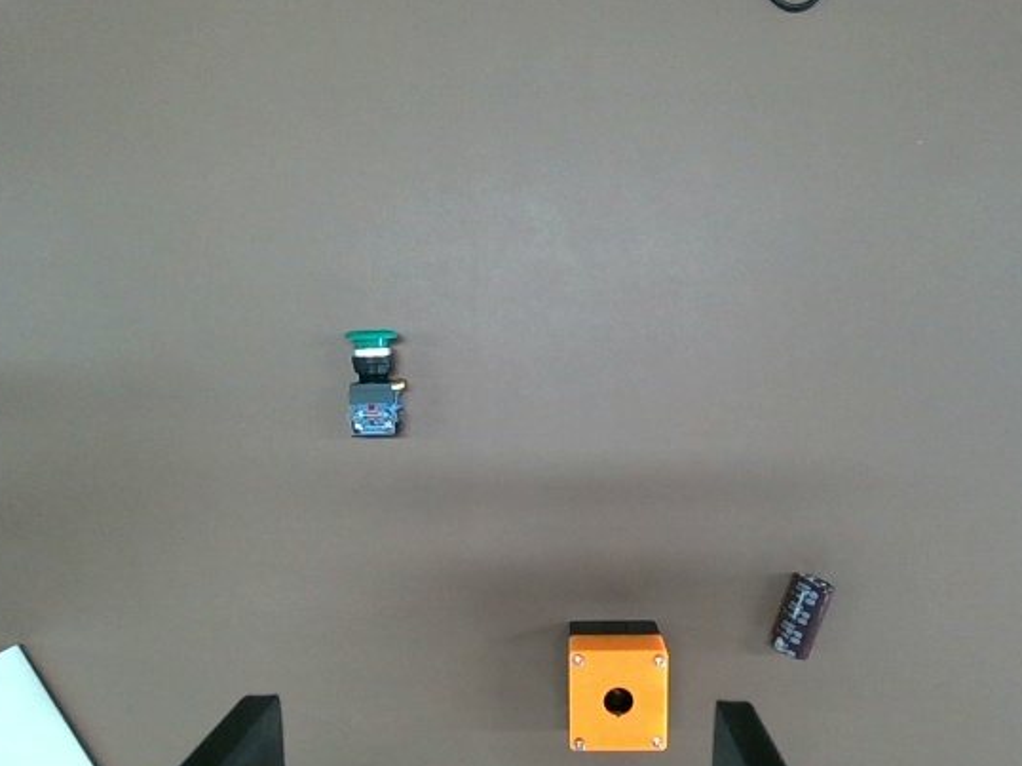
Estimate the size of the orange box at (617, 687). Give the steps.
Actual span ≈ 9.4 cm
Opposite edges: (617, 622), (617, 749)
Apparent span = 749 - 622 = 127 px
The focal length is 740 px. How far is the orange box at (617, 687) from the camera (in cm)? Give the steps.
Distance from the camera = focal length * actual span / apparent span = 740 * 9.4 / 127 = 54.8 cm
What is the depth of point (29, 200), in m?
0.553
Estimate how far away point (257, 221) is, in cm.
55.3
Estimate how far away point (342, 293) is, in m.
0.560
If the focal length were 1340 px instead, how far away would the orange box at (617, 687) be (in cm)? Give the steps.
Distance from the camera = focal length * actual span / apparent span = 1340 * 9.4 / 127 = 99.2 cm
